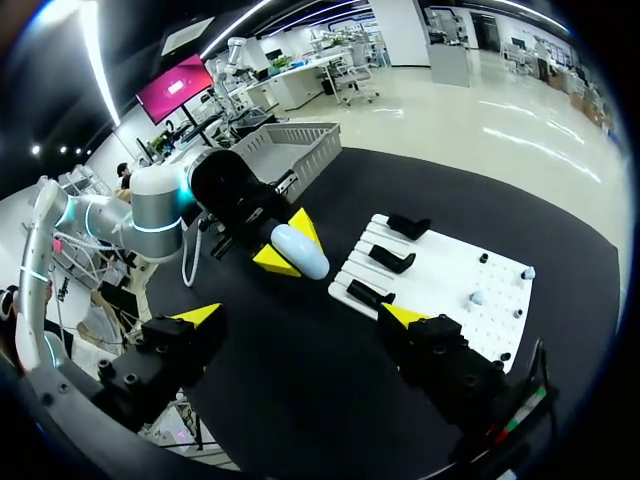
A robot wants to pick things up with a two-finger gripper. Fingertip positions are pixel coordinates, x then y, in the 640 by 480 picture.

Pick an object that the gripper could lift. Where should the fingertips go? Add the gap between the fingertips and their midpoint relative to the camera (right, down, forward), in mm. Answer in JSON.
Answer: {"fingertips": [[463, 293], [480, 314]], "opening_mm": 39, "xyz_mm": [210, 90, 199]}

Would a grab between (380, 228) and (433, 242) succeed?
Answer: Yes

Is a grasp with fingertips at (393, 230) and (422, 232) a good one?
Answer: No

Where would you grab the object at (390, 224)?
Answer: [[384, 219], [434, 242]]

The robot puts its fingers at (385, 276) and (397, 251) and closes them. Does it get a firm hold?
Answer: Yes

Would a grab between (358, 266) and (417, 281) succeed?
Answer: No

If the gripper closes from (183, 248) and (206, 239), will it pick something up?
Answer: No

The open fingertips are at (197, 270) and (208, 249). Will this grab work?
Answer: No

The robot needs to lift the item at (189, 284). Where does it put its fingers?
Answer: [[180, 278], [204, 271]]

